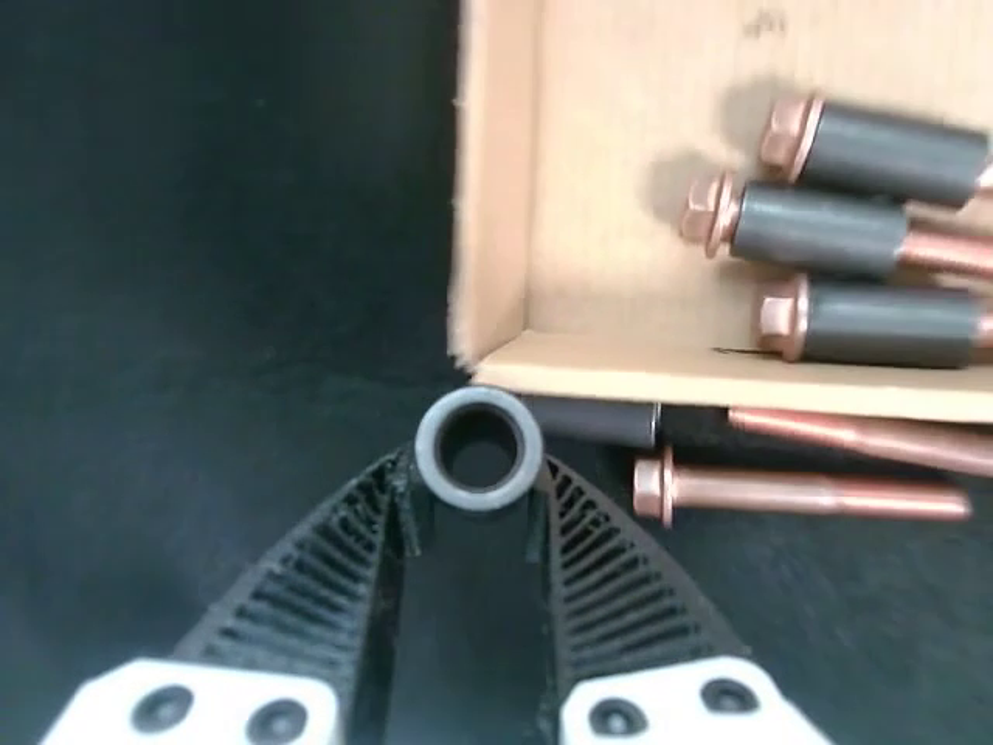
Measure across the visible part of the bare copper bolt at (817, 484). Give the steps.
Actual size ≈ 7.2 cm
Edge pixels: (633, 488), (918, 482)
Size in pixels = √((918 − 633)² + (488 − 482)²) = 285 px
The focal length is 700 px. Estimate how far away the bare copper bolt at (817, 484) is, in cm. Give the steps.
Distance from the camera = focal length × actual size / size in pixels = 700 × 7.2 / 285 = 17.7 cm
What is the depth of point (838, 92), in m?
0.169
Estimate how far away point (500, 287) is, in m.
0.177
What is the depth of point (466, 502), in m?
0.111
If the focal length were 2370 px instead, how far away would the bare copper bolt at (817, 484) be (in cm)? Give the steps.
Distance from the camera = focal length × actual size / size in pixels = 2370 × 7.2 / 285 = 59.9 cm
